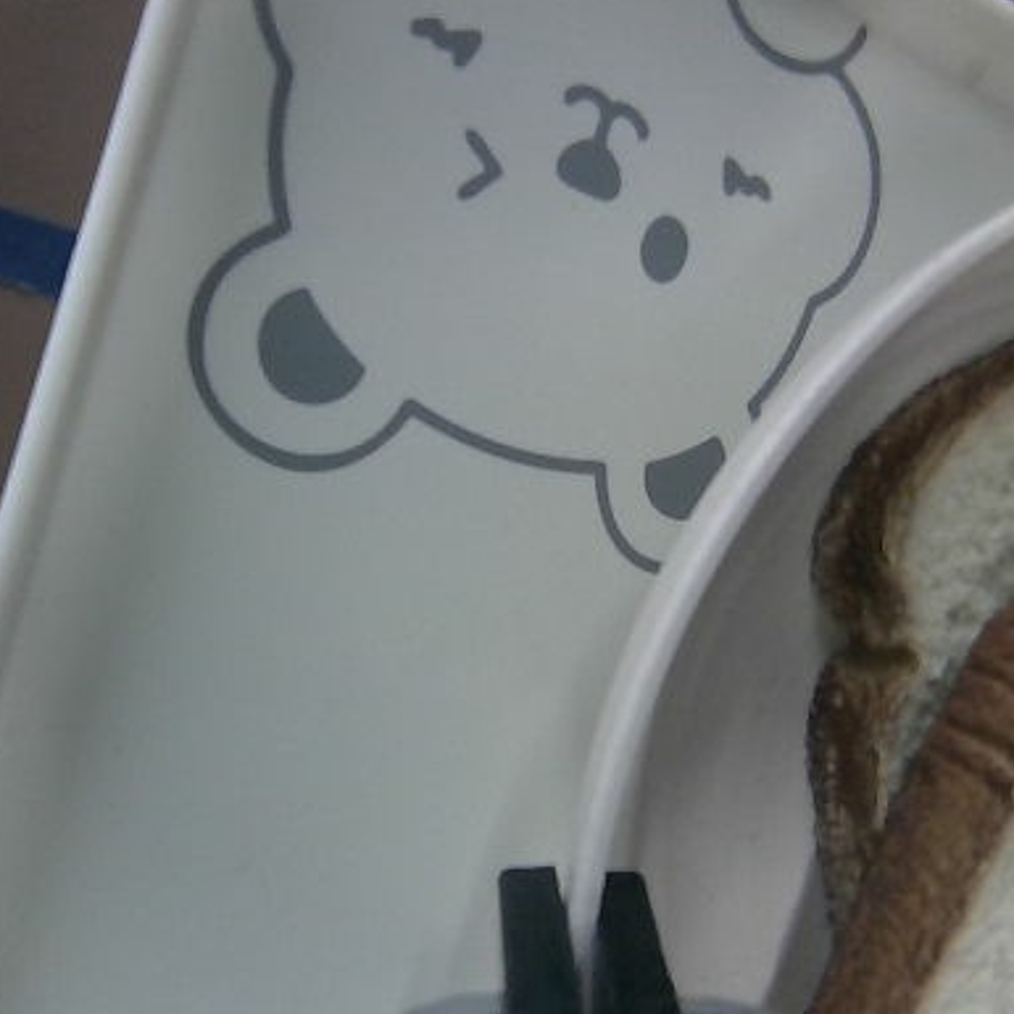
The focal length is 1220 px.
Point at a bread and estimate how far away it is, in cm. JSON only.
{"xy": [936, 520], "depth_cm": 15.4}
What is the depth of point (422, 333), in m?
0.188
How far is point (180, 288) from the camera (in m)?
0.170
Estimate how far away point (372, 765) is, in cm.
19.5
